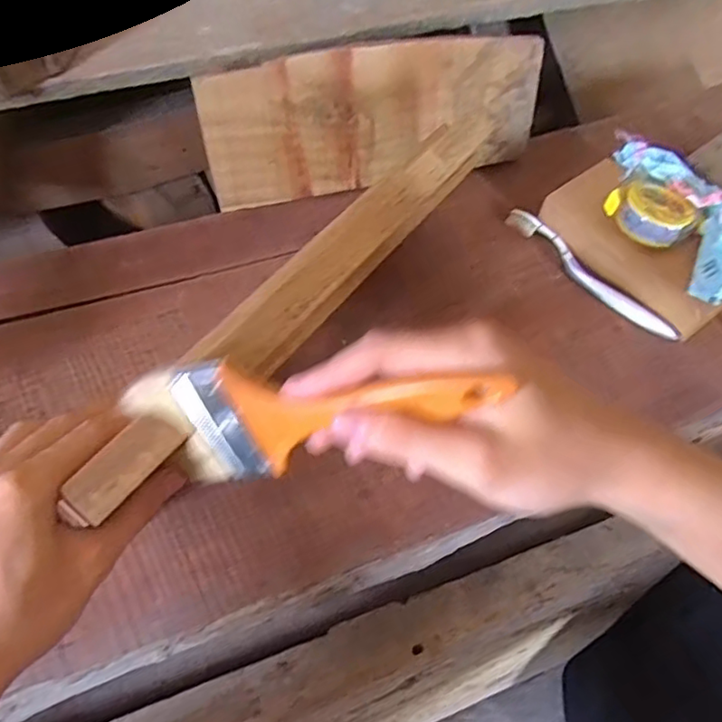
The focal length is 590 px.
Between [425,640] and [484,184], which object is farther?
[484,184]

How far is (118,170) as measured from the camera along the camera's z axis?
0.60 metres

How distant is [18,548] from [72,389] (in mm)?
200

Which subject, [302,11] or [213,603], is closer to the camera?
[213,603]

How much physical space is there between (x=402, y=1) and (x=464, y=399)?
0.47m

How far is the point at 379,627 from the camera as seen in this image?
0.43 m

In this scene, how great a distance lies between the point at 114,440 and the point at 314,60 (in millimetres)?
341

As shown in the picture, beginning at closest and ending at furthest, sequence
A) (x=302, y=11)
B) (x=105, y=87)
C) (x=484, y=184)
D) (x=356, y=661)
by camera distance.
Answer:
(x=356, y=661) < (x=105, y=87) < (x=302, y=11) < (x=484, y=184)

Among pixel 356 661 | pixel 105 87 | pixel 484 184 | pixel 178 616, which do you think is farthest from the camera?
pixel 484 184

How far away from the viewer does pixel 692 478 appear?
258mm

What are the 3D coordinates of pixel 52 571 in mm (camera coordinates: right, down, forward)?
(-137, 93, 264)

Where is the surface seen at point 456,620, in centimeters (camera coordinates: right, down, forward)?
(6.9, 18.8, 43.0)

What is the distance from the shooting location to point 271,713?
0.39m

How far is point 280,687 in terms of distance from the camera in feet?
1.31

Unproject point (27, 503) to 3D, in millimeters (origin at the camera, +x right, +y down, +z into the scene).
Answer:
(-147, 63, 261)

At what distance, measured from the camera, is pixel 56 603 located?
264 millimetres

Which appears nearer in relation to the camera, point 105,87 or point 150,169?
point 105,87

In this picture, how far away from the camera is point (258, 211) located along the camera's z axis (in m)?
0.54

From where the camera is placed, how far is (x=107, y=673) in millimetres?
344

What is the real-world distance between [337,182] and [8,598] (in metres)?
0.42

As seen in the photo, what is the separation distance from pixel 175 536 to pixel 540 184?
18.17 inches

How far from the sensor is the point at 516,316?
51.9cm

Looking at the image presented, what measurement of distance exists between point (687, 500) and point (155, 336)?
0.38 m
